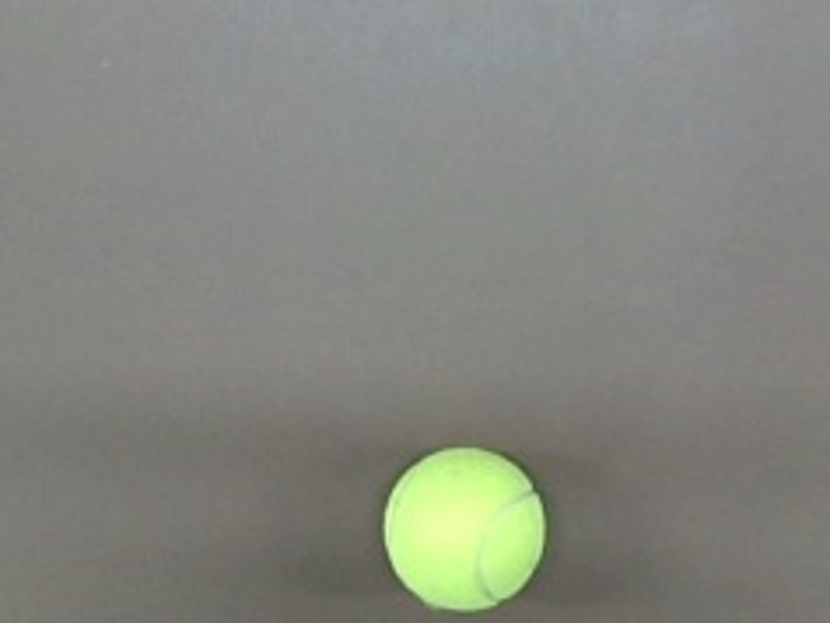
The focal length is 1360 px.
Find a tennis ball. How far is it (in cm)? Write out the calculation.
Position in the image: (467, 526)
Endpoints: (465, 446), (465, 610)
Span in the image = 610 - 446 = 164 px
Physical span: about 6.4 cm
Depth = focal length * physical span / span in the image = 1360 * 6.4 / 164 = 53.1 cm
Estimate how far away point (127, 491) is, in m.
0.598
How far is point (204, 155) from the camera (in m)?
0.585
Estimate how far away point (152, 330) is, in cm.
59.2
